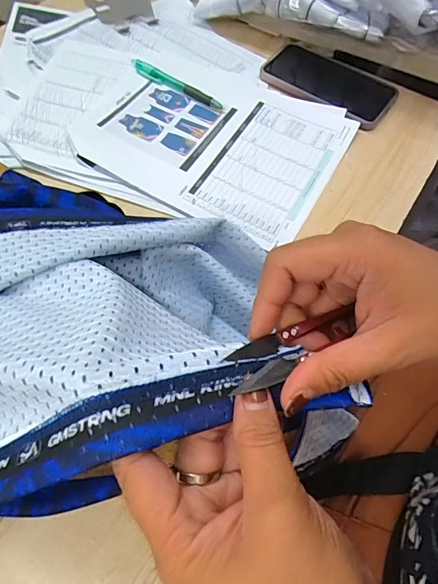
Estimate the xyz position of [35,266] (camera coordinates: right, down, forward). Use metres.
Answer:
(-0.122, -0.017, 0.268)

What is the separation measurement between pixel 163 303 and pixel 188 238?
0.186ft

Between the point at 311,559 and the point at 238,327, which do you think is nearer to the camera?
the point at 311,559

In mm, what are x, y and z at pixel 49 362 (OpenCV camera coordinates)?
(-75, 31, 180)

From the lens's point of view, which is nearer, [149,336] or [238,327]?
[149,336]

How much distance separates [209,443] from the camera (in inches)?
7.03

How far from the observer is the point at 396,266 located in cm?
16.9

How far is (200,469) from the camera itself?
174mm

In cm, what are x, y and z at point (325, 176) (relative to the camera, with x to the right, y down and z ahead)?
(11.9, -12.9, 44.3)

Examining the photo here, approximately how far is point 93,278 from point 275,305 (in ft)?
0.454

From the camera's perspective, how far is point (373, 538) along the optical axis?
0.979 feet

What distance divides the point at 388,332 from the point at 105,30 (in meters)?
0.585

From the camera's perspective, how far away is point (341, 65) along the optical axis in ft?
1.726

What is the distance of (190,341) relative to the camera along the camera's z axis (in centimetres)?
26.6

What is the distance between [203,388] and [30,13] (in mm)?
632

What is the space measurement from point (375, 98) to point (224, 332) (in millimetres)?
390

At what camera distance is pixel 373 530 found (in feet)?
0.991

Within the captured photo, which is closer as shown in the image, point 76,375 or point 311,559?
point 311,559

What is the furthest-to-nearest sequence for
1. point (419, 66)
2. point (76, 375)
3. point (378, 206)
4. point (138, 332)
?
point (419, 66)
point (378, 206)
point (138, 332)
point (76, 375)

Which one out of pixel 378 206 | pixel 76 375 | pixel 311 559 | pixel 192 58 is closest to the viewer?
pixel 311 559

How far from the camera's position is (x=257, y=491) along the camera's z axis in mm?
149

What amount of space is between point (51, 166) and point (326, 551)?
0.433 metres

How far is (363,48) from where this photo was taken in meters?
0.498
